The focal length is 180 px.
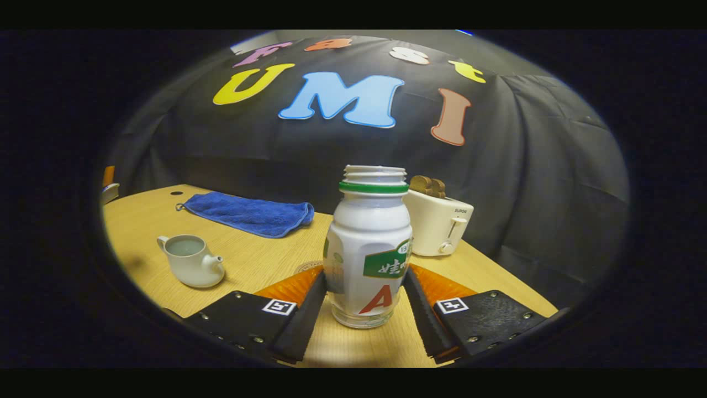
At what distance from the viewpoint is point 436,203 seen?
1.055 ft

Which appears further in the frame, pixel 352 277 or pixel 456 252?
pixel 456 252

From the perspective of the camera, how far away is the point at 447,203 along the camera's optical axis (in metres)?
0.318

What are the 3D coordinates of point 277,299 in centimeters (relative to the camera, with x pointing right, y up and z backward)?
(-3.8, -5.0, -8.1)

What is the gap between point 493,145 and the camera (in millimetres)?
484

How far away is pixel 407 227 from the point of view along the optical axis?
0.351 feet

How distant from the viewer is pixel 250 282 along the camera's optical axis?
0.184m

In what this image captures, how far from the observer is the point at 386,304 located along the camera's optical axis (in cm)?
12.1

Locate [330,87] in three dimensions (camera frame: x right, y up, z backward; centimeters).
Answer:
(-6.0, 48.4, -45.6)

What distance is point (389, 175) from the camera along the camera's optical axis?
97mm

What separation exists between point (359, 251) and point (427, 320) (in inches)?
2.32

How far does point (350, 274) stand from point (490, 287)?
0.325m

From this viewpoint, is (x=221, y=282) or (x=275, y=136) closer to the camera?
(x=221, y=282)

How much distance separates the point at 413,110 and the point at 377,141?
0.598 feet

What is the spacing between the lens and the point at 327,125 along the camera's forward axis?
1.651 ft

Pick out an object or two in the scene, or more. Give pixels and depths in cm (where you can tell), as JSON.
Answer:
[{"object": "teapot", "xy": [190, 261]}, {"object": "water bottle", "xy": [368, 249]}, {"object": "table", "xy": [265, 257], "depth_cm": 25.0}]

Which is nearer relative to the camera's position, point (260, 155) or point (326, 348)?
point (326, 348)

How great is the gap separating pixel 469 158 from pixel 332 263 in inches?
25.64
